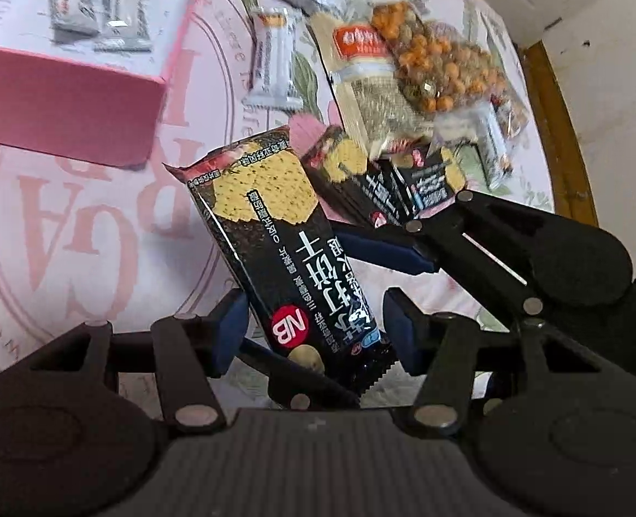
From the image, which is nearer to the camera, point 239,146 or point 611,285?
point 611,285

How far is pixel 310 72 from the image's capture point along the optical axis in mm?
337

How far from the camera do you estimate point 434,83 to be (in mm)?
336

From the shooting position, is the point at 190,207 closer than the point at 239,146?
No

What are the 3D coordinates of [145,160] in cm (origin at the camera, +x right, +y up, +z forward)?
(-12.0, 6.5, 26.1)

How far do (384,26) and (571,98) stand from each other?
5.194ft

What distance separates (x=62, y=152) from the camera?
0.739 feet

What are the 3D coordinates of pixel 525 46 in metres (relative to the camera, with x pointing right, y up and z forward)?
(1.007, 0.977, 1.583)

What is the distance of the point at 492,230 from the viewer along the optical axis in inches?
6.19

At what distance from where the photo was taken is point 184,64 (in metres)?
0.288

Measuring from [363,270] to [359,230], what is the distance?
148 mm

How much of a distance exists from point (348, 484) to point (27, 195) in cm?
26.3

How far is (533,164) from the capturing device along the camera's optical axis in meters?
0.501

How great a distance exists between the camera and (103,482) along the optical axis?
4.6 centimetres

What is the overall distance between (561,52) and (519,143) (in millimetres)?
1471

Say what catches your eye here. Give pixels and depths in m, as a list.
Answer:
- beige packet (363, 84): 0.337 m
- open pink box (35, 106): 0.172 m
- black cracker packet (292, 248): 0.172 m

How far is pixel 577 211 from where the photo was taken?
1.440 m

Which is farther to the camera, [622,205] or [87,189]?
[622,205]
